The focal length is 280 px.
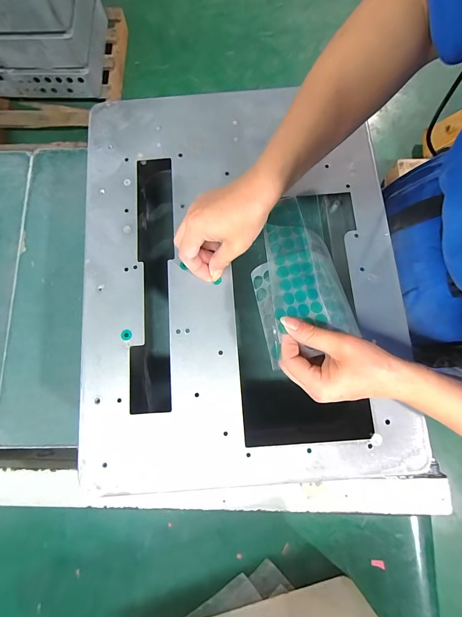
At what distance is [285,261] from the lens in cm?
26.5

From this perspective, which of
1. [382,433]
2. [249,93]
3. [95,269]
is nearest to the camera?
[382,433]

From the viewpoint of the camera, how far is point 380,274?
30.9cm

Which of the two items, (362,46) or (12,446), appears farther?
(12,446)

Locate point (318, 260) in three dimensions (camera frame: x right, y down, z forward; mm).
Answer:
(95, -52, 300)

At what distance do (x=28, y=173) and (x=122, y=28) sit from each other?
139.9cm

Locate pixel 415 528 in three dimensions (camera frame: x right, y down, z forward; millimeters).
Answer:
(249, 296, 374)

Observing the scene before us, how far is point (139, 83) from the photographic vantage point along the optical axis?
135.1cm

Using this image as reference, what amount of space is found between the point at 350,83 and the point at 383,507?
48.8 cm

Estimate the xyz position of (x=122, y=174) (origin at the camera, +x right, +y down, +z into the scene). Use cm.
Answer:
(-13.1, -16.1, 33.6)

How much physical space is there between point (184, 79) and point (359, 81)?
60.43 inches

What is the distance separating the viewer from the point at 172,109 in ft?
1.15

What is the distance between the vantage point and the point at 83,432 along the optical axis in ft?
0.93

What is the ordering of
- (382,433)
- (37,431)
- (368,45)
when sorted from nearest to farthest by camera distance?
1. (368,45)
2. (382,433)
3. (37,431)

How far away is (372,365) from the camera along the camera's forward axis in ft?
0.71

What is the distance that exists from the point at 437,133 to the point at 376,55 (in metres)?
1.35

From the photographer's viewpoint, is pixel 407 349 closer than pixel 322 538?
Yes

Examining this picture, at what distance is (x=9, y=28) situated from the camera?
991 mm

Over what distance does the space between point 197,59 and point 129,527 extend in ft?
6.11

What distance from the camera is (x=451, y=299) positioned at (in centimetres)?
30.7

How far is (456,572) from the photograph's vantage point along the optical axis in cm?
104.4

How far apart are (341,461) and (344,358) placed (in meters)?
0.12
